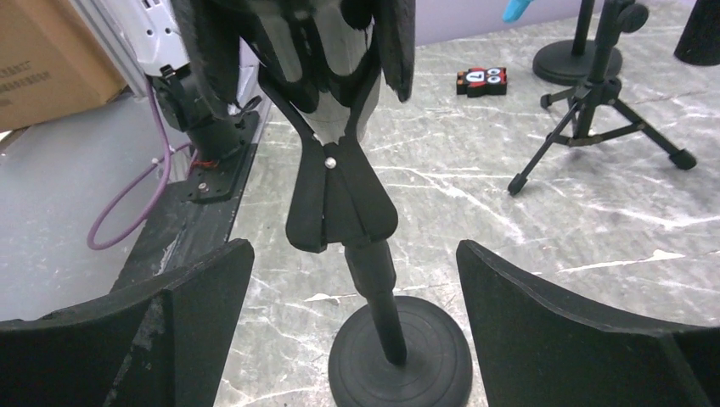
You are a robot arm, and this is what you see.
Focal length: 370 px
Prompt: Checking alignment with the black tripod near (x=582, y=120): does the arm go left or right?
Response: right

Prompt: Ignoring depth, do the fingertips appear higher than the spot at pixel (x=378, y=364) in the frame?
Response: yes

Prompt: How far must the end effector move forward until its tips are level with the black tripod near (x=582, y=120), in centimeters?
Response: 23 centimeters

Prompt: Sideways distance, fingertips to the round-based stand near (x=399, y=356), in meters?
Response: right: 0.03 meters

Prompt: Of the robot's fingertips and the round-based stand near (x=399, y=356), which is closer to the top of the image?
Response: the robot's fingertips

